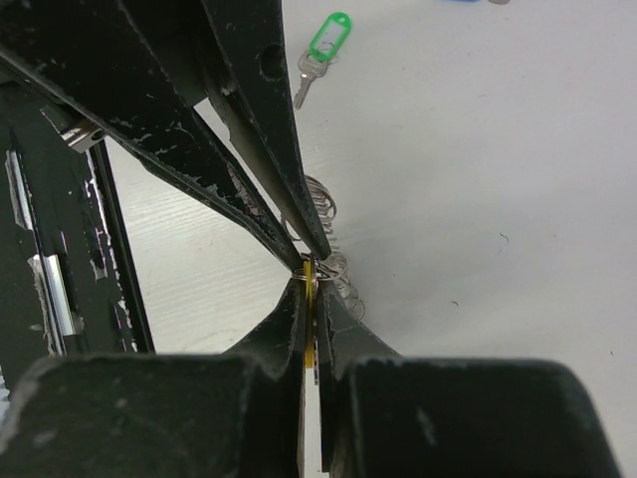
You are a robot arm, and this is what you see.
**Question:** What's the distance from my viewpoint to the green-tagged key located at column 324, row 40? I need it in inches. Answer in JSON.
**Answer:** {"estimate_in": 13.2}

**Question:** What's the distance from my viewpoint to the yellow-tagged key located at column 310, row 299? I need it in inches. Answer in JSON.
**Answer:** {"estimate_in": 4.7}

**Question:** What's the distance from my viewpoint to the spot at column 444, row 314? I need it in inches. Answer in JSON.
**Answer:** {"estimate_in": 12.5}

**Question:** What's the distance from my viewpoint to the spot at column 112, row 364? I need it in inches. Answer in JSON.
**Answer:** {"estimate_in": 1.3}

**Question:** What's the distance from my viewpoint to the spot at column 508, row 301? I need it in inches. Answer in JSON.
**Answer:** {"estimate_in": 12.4}

**Question:** What's the distance from my viewpoint to the spot at column 72, row 304? I need it in inches. Answer in JSON.
**Answer:** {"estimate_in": 12.7}

**Question:** does the spot at column 327, row 358 sit closer to the lens than the spot at column 468, row 157 does
Answer in JSON.
**Answer:** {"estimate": true}

**Question:** distance the yellow-tagged key located at column 310, row 299 and the green-tagged key located at column 324, row 40
I need it in inches. Answer in JSON.
**Answer:** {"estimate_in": 11.3}

